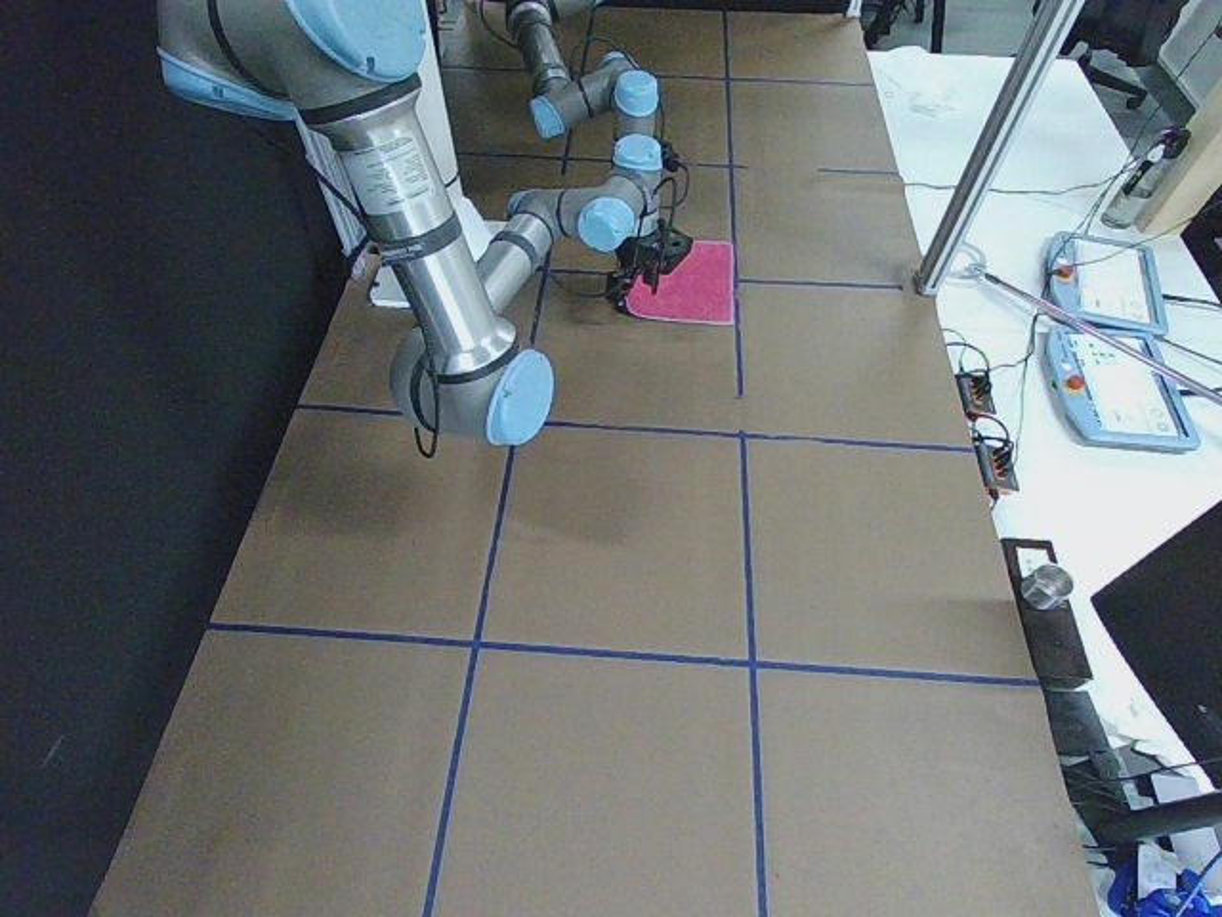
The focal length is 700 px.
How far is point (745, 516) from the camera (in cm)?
114.2
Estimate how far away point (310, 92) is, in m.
0.609
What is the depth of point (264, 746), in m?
0.942
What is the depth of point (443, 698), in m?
0.978
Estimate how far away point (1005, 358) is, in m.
1.479
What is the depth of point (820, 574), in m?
1.084
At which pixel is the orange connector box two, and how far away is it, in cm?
(993, 453), 129.5 cm
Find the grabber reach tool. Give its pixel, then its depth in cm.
(967, 262), 162.6 cm
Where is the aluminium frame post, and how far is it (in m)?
(963, 209), 1.263 m
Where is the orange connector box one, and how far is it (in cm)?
(976, 390), 137.2 cm
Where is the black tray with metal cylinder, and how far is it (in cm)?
(1054, 635), 106.6 cm
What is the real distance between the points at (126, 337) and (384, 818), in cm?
71.4
